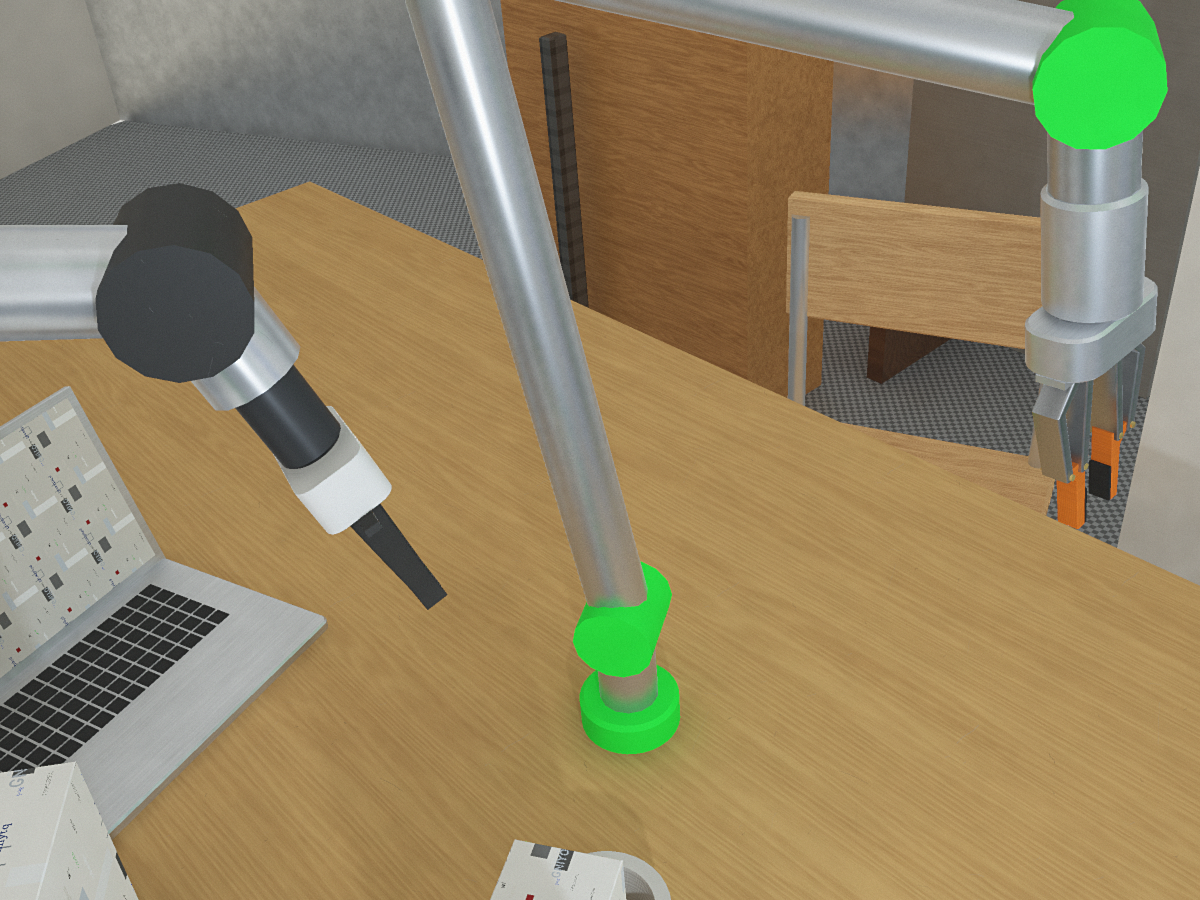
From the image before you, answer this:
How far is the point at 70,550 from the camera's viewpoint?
1.239m

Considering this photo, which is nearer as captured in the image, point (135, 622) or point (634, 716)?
point (634, 716)

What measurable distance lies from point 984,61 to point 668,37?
1.894m

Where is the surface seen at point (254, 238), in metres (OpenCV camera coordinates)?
(-0.567, -0.347, 2.034)

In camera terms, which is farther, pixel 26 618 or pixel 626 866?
pixel 26 618

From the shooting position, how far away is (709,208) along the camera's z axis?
259.7 cm

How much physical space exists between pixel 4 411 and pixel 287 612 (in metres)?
0.646

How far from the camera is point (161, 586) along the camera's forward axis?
128.9cm

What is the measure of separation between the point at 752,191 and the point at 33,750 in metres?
1.800

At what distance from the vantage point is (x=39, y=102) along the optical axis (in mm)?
4587

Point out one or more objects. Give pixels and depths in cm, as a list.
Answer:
- laptop (115,624): 124.3 cm

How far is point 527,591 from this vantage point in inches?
49.67

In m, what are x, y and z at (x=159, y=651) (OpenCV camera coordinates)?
(-0.429, 0.196, 1.206)

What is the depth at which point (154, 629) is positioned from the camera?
1.233 meters

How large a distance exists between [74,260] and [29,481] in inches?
25.15

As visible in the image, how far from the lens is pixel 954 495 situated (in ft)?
4.410

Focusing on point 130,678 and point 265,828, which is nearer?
point 265,828

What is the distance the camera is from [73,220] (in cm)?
412.8
